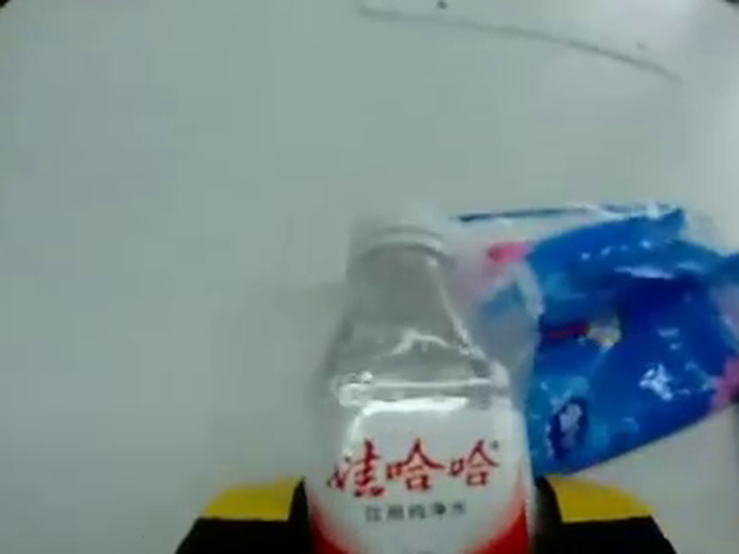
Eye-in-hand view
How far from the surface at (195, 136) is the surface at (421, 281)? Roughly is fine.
14 cm.
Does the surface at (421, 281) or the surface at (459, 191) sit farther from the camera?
The surface at (459, 191).
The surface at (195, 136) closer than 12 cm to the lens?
No.
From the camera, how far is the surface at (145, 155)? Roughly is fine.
18 cm.
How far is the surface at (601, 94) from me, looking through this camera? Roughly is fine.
24 cm.
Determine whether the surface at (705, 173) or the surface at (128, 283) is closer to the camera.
The surface at (128, 283).
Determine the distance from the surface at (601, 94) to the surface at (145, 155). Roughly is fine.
28 cm.
